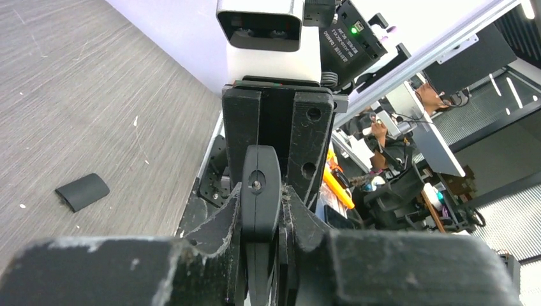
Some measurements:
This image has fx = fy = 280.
How wide is the small black curved cover, so I know how far to open the claw, in mm?
39
